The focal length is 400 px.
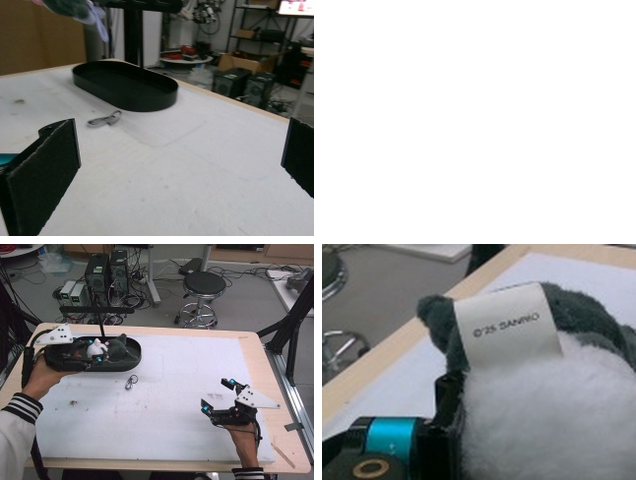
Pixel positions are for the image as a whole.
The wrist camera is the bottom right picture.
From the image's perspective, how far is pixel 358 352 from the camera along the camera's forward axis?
1531 mm

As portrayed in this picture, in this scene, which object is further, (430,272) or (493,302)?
(430,272)

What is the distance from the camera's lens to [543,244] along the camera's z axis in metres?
0.736

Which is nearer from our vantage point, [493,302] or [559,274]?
[493,302]

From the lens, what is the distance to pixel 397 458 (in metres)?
0.072

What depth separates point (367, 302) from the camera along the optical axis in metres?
1.950

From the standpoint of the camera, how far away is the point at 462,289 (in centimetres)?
64.0

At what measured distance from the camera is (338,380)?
496 mm

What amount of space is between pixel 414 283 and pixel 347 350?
2.180ft

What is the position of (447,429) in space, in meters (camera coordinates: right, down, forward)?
(-0.006, 0.012, 0.075)

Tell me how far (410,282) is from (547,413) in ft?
6.734

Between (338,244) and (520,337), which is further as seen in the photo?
(338,244)

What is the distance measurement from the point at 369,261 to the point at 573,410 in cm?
240.1

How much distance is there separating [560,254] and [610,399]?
25.89 inches

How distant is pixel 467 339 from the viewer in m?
0.094

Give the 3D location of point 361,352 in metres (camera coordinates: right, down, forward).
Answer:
(-0.425, -0.033, 1.514)

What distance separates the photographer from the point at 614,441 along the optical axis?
3.02 inches
